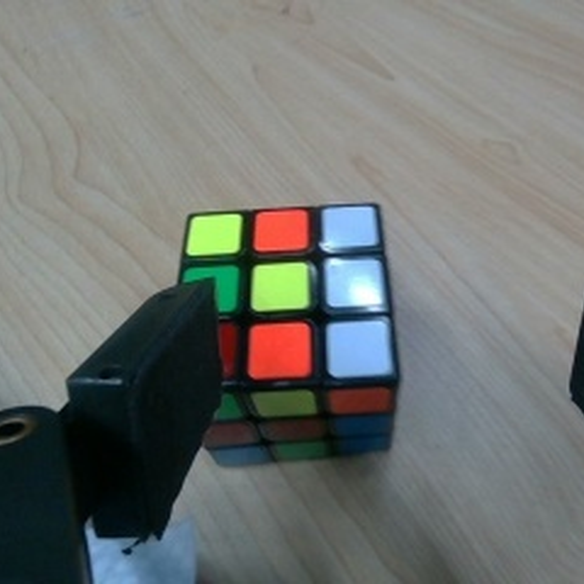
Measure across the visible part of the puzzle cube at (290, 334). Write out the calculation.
Real size ~ 7.4 cm
Edge pixels: (278, 210), (303, 457)
Apparent size = sqrt((303 - 278)**2 + (457 - 210)**2) = 248 px
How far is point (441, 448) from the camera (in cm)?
16.8
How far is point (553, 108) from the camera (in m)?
0.263
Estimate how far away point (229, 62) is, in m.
0.290
